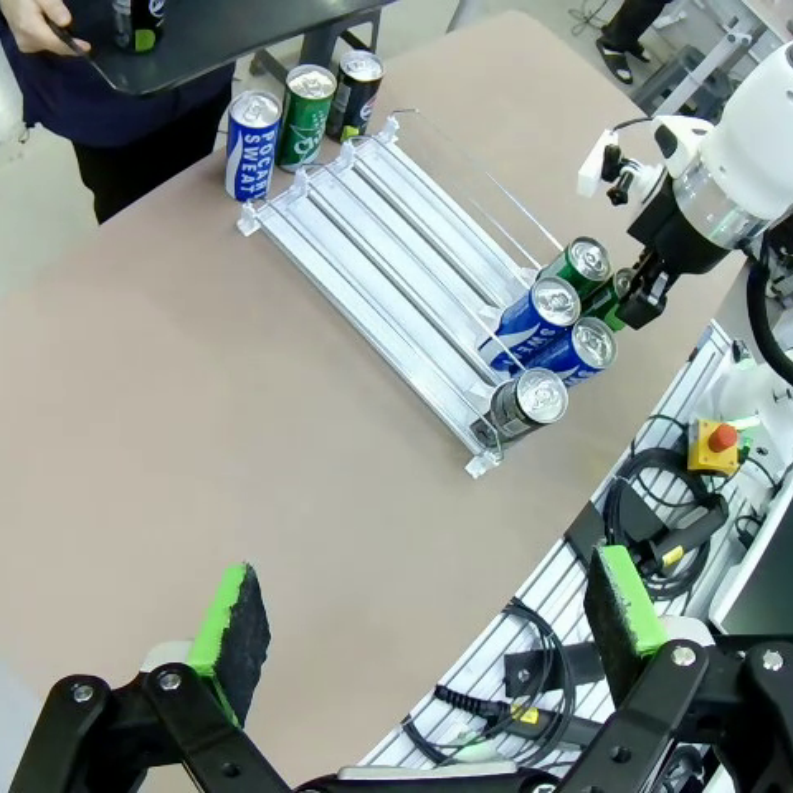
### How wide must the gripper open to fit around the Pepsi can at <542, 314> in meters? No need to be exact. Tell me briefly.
I'd put it at 0.05 meters.

